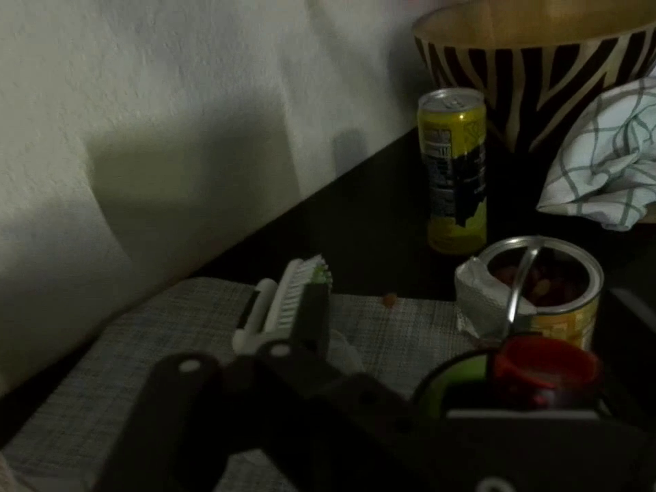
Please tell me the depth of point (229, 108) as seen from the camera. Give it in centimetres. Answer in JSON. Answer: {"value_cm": 52.5}
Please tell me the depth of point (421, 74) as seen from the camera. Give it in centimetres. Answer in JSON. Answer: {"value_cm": 75.9}
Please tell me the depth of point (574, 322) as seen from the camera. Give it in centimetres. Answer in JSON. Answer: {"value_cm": 32.0}
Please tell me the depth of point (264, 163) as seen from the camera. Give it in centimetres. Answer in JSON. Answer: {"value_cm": 57.9}
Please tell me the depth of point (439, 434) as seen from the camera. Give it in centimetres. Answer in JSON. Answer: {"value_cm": 8.0}
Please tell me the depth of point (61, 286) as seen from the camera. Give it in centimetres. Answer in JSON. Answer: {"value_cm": 45.5}
